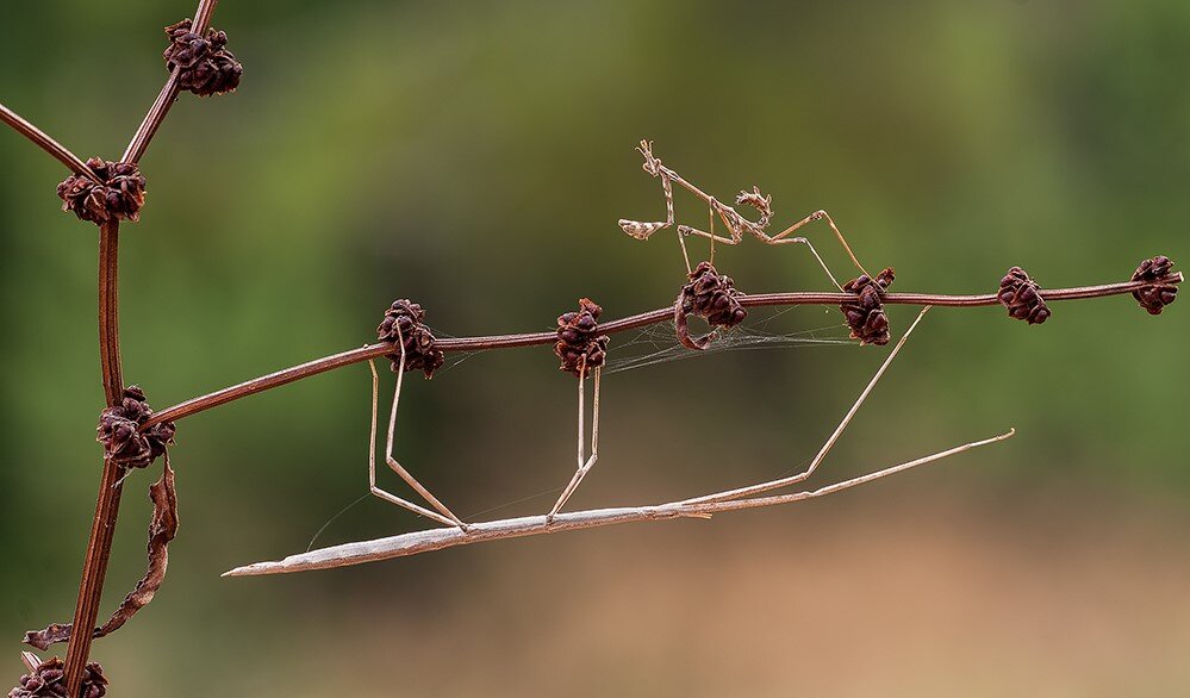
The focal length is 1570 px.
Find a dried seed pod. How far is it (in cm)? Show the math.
Location: (56, 681)
Opposite edges: (8, 691), (106, 679)
Span in the image = √((106 − 8)² + (691 − 679)²) = 99 px
Physical span ≈ 1.0 cm
Depth = focal length × physical span ÷ span in the image = 1570 × 1.0 ÷ 99 = 15.9 cm
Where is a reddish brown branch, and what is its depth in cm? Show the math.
Location: (621, 323)
Opposite edges: (149, 423), (1178, 273)
Span in the image = √((1178 − 149)² + (423 − 273)²) = 1040 px
Physical span ≈ 10.7 cm
Depth = focal length × physical span ÷ span in the image = 1570 × 10.7 ÷ 1040 = 16.2 cm
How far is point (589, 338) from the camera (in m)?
0.17
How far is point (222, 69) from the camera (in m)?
0.16
